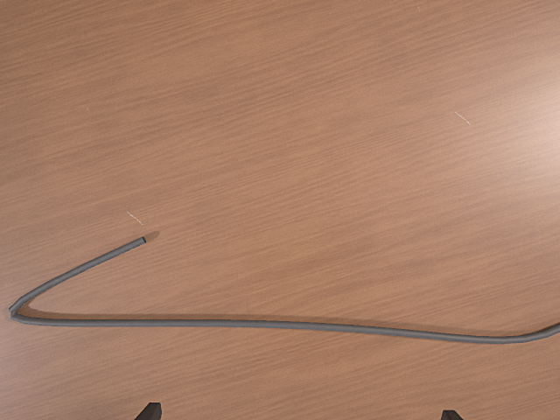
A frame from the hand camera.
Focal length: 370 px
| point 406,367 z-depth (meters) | 0.20 |
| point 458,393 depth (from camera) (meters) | 0.20 |
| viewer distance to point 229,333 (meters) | 0.20 |
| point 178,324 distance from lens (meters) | 0.20 |
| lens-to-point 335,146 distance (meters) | 0.20 |
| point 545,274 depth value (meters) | 0.20 |
